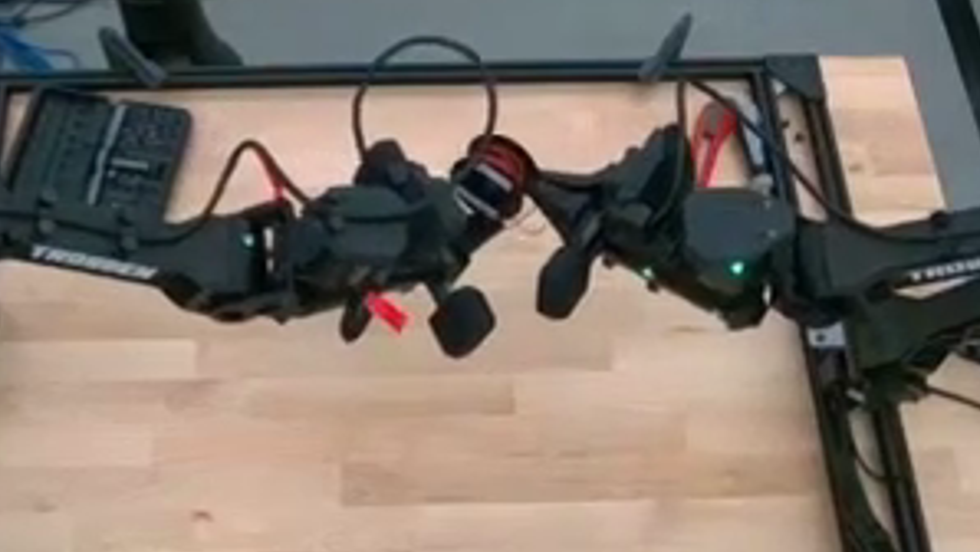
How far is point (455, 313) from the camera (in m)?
0.82
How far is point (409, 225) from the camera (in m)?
0.81
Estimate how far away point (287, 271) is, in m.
0.77
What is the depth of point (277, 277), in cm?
77.0
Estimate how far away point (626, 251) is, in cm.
82.9
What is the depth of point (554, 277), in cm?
79.9
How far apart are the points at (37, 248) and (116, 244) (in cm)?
5.5
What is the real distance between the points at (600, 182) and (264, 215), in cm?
27.1
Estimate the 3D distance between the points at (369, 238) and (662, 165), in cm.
23.2
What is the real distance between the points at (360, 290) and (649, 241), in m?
0.23
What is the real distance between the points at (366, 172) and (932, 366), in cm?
51.6
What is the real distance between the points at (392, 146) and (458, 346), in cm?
17.8
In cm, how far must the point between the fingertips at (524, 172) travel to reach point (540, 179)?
2.0
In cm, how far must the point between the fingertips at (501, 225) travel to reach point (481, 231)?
3.2
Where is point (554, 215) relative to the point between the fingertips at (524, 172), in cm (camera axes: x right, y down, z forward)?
2.3, 3.7, -1.4
